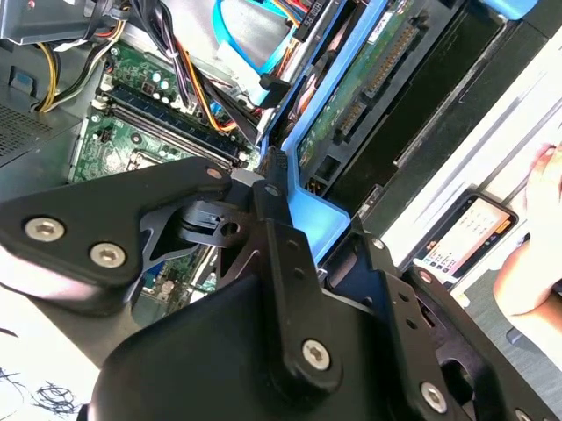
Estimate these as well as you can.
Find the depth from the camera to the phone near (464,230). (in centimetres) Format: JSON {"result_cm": 42.1}
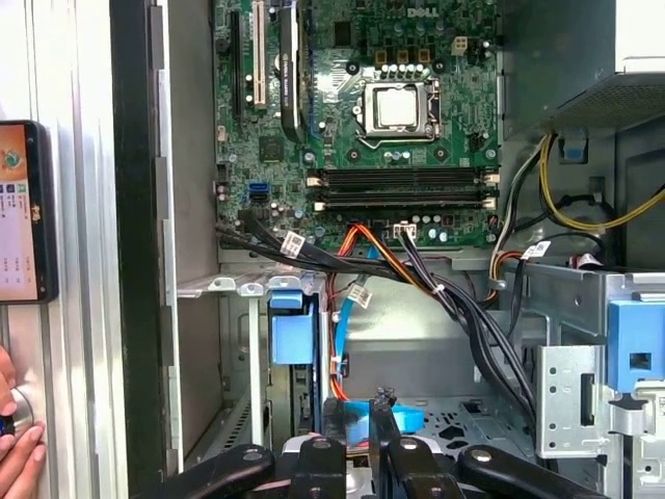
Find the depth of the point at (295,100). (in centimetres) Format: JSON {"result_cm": 28.7}
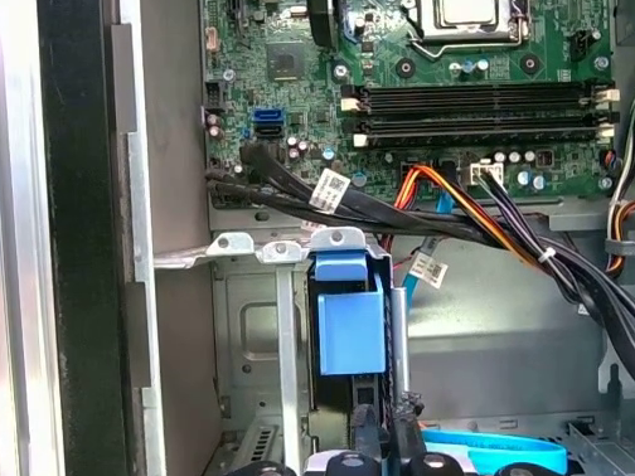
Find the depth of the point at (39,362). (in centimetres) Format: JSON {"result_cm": 33.3}
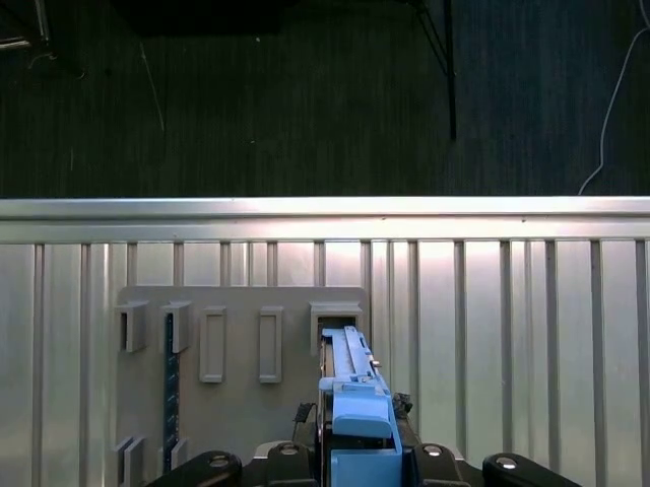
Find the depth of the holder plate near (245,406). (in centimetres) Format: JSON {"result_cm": 32.4}
